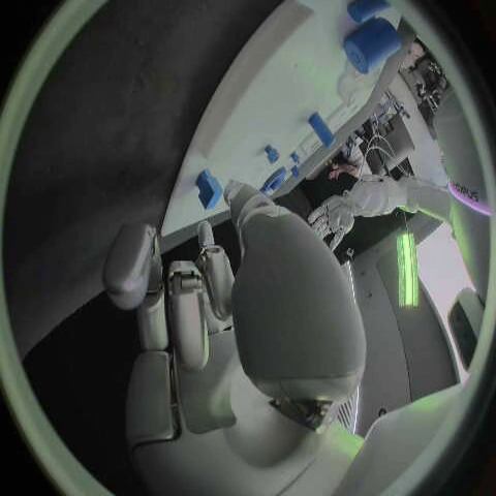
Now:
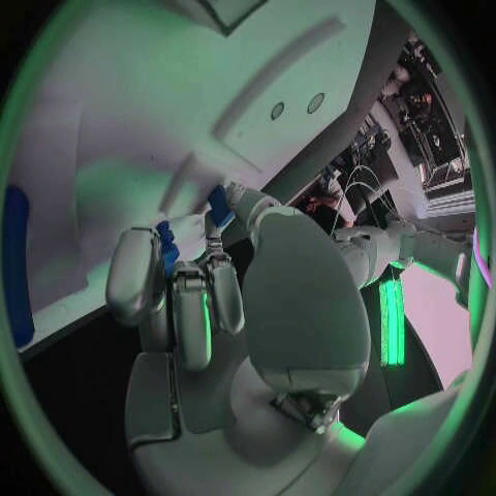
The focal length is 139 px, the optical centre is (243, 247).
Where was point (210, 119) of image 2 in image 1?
[328, 116]
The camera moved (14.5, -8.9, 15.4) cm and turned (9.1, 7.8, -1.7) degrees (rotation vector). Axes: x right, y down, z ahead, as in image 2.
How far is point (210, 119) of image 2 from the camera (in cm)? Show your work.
Match in image 1: (328, 116)
Lens distortion: too large to triangulate
Estimated depth ≈ 6.5 cm
